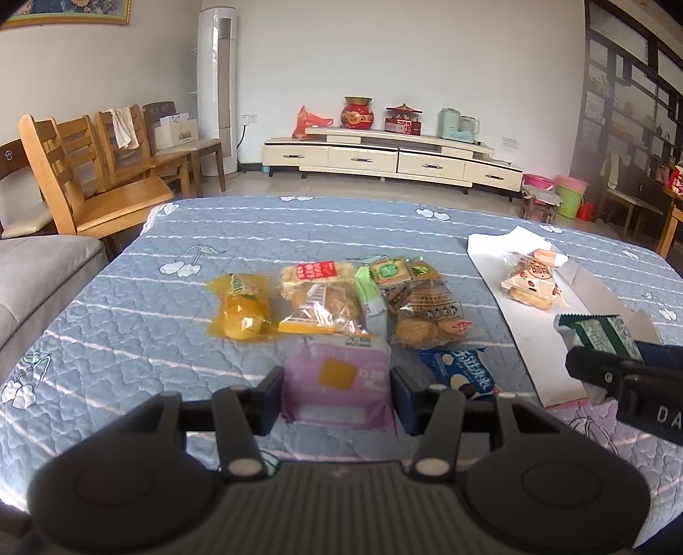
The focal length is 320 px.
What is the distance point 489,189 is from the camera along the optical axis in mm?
2640

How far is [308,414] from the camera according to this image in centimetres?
12.0

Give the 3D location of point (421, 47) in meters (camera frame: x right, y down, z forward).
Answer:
(0.708, -2.180, 2.065)

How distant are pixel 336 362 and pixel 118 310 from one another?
1.083 ft

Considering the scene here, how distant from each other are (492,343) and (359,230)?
28.8cm

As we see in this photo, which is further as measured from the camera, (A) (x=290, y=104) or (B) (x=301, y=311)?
(A) (x=290, y=104)

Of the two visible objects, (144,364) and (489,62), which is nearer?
(144,364)

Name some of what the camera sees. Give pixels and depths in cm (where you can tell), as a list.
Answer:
- purple snack packet (337, 384): 11.9 cm
- blue quilted table (299, 231): 50.0 cm
- grey sofa (34, 273)
- biscuit pack (427, 312): 29.4 cm
- blue packet (463, 372): 24.0 cm
- low cream cabinet (393, 158): 246.0 cm

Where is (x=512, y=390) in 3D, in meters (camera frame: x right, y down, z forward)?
(0.156, 0.081, 0.251)

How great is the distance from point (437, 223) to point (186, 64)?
3.039 metres

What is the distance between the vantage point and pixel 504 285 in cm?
35.4

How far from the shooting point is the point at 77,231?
726 millimetres

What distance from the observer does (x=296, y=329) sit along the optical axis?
26.2 cm

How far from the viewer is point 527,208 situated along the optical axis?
2031mm

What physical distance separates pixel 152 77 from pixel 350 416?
115.21 inches

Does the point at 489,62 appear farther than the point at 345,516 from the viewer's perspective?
Yes

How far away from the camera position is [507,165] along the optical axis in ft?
7.976

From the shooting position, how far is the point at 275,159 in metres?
2.611
